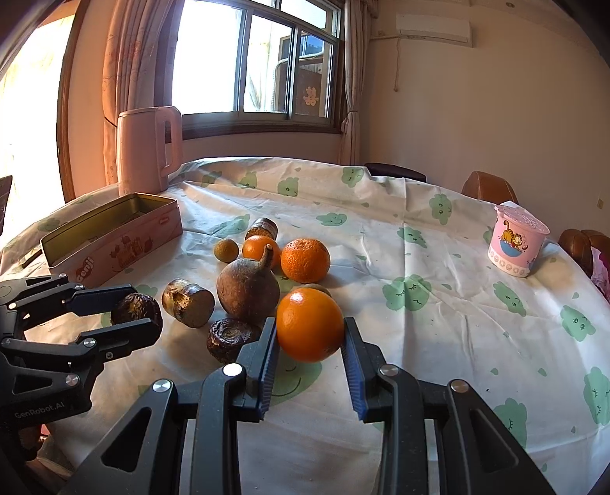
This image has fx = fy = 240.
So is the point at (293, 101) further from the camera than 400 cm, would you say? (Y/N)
N

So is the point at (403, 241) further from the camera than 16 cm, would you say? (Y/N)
Y

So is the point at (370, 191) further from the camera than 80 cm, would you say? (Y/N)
N

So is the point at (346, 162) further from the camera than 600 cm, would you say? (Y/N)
N

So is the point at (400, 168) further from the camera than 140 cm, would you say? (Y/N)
Y

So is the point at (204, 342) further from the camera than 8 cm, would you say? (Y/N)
Y

